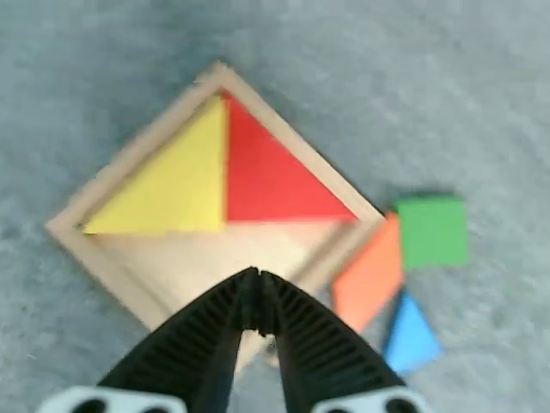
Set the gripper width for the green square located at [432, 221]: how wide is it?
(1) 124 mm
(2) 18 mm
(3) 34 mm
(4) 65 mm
3
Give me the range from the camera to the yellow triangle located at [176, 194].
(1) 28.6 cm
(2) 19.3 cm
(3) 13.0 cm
2
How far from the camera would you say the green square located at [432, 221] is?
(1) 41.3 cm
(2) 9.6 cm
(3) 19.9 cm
3
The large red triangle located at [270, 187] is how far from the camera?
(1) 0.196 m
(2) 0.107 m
1
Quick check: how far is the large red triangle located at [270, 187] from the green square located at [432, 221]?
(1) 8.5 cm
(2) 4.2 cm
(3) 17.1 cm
1
